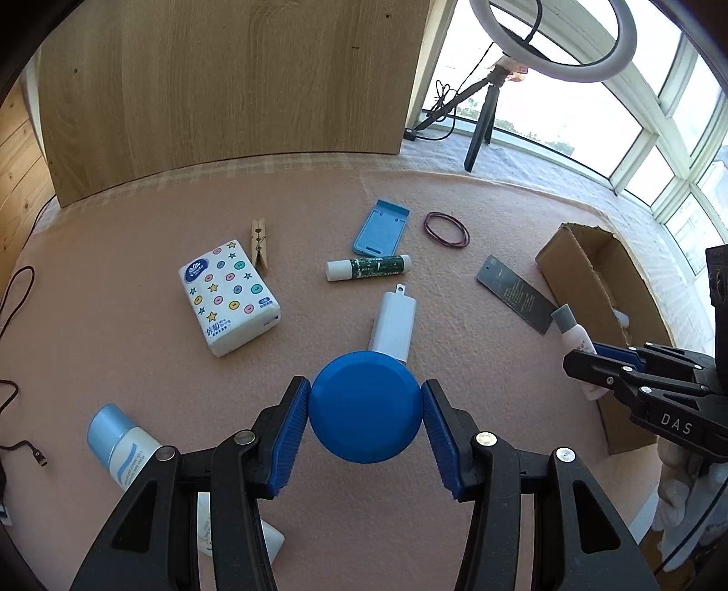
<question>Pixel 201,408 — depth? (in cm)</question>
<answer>15.8 centimeters</answer>
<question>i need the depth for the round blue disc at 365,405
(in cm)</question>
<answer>11.1 centimeters</answer>
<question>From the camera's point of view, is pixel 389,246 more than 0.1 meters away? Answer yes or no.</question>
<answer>yes</answer>
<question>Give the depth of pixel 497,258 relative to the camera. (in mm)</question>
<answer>282 millimeters</answer>
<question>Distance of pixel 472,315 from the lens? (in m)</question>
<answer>0.236 meters</answer>
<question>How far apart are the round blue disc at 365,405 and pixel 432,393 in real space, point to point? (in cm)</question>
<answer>2.8 centimeters</answer>
